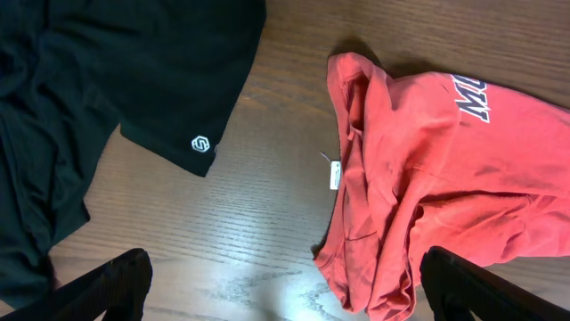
Is 39 cm more than the distance from the fingertips to the small white logo at 200,144? (yes/no)
Yes
Can you see if the T-shirt at 137,63 is left of the fingertips? (yes/no)
Yes
my fingertips and the red cloth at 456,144: how far apart?
Something like 28.3 cm.
would 11 cm of forward travel leave the gripper short of the T-shirt at 137,63
(yes/no)
Yes
